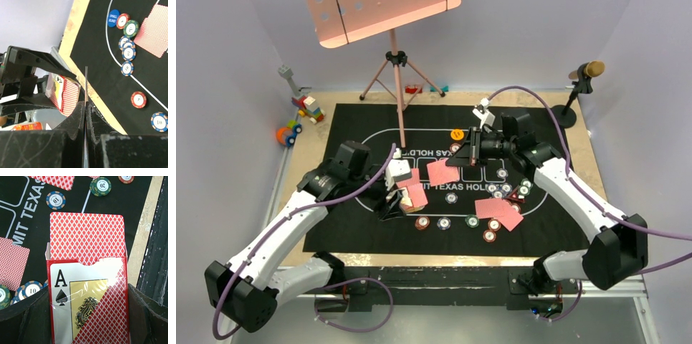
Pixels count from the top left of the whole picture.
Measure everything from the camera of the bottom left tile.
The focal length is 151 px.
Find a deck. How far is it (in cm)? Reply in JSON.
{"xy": [86, 237], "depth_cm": 12.3}
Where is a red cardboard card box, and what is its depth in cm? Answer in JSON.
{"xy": [88, 295], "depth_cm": 11.7}
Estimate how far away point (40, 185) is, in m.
0.314
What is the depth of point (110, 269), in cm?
12.3
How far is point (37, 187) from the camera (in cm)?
31.3
